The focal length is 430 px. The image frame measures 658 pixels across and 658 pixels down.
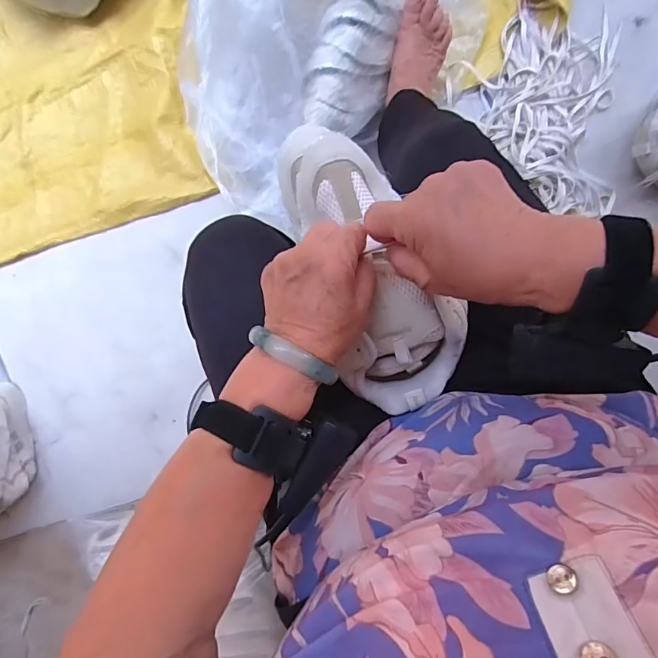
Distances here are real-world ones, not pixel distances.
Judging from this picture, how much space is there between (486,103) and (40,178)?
2.954 ft

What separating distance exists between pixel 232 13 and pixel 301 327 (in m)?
0.503

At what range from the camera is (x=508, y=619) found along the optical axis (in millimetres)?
179

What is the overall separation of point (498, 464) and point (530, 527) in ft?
0.220

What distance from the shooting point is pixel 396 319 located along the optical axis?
0.345 meters

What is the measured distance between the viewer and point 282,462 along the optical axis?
27.4cm

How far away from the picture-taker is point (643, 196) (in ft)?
2.341

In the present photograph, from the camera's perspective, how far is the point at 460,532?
21.1cm

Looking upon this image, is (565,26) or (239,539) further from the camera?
(565,26)

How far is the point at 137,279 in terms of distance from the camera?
38.31 inches

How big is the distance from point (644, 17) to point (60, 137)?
3.541ft

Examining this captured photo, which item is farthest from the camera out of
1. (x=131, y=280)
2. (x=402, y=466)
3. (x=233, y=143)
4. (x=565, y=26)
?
(x=131, y=280)

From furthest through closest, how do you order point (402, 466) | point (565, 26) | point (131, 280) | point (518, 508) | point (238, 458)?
point (131, 280)
point (565, 26)
point (402, 466)
point (238, 458)
point (518, 508)

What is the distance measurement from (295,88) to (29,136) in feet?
1.996

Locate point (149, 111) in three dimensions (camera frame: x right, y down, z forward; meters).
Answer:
(-0.344, -0.416, 0.860)

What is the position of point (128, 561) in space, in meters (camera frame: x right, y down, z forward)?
(-0.109, 0.127, 0.227)

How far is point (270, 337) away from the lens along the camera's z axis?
0.273 m

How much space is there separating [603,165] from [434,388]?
1.999ft

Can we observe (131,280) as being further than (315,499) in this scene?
Yes

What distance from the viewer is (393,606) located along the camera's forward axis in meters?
0.188

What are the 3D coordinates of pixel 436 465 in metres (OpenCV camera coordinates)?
(0.072, 0.092, 0.283)

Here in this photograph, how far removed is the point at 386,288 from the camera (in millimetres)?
340

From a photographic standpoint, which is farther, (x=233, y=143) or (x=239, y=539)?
(x=233, y=143)
